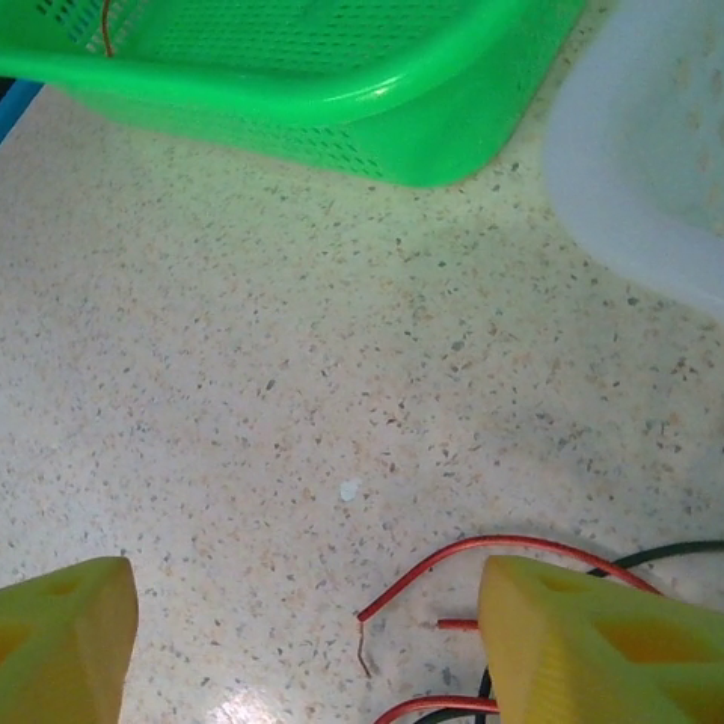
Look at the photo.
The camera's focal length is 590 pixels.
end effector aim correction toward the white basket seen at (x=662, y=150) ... right 0.082 m, up 0.058 m
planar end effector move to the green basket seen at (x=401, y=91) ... right 0.028 m, up 0.069 m
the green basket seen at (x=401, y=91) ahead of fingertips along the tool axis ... 0.118 m
